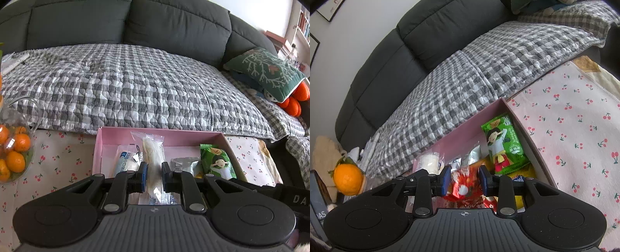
Relative to the camera, the pink box at x=465, y=133 is deeper than the red snack packet at x=465, y=188 by 18.0 centimeters.
The range from the camera to the point at x=441, y=129 is 33.8 centimeters.
How much farther the large orange at x=348, y=179 is than the green packet at x=504, y=143 from the camera: 8.4 centimeters.
The photo places the point at x=466, y=75 at a depth of 34.5 centimeters.
The point at x=346, y=91 has a depth from the camera of 90.6 centimeters.
Of the point at x=480, y=49 and the point at x=372, y=134, the camera is closer to the point at x=480, y=49.
